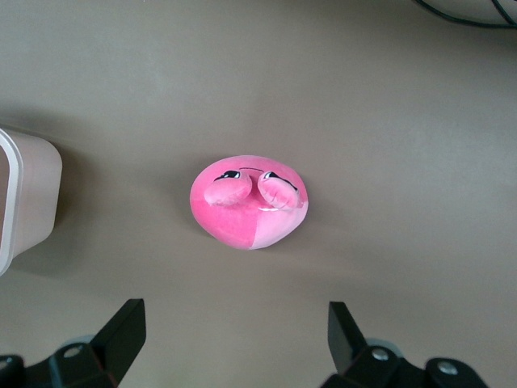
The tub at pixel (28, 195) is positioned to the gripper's left.
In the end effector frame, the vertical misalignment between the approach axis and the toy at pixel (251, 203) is 0.02 m up.
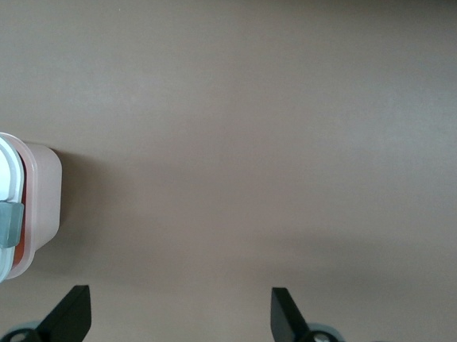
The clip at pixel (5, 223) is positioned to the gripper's left.
